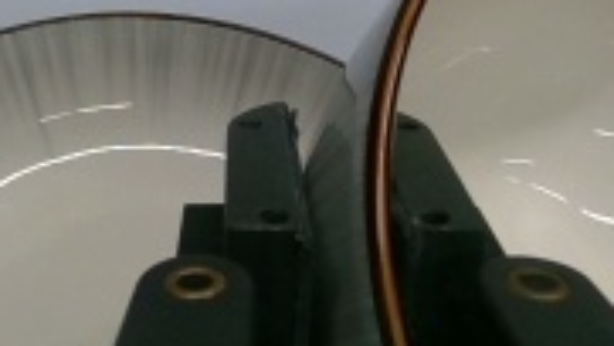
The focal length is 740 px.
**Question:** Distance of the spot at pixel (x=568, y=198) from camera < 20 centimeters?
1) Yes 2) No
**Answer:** 1

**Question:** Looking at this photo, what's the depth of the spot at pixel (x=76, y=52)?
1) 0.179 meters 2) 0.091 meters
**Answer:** 1

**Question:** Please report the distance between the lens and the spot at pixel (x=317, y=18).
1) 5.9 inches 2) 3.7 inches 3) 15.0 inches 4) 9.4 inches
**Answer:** 4

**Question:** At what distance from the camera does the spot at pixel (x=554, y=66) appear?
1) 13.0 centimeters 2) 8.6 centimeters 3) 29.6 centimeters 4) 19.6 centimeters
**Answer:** 1

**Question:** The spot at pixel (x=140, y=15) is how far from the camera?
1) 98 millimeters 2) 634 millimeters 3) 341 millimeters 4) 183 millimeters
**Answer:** 4

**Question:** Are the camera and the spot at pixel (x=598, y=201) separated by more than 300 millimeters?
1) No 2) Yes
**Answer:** 1

